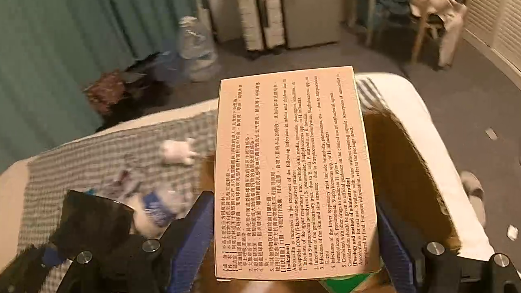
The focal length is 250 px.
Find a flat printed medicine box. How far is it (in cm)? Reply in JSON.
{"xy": [292, 174], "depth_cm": 10.6}
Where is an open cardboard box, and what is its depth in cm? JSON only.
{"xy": [408, 183], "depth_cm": 32.8}
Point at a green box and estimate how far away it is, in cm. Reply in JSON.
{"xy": [345, 286], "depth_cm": 26.8}
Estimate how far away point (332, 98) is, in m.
0.117
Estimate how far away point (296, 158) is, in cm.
10.8
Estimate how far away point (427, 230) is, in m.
0.286
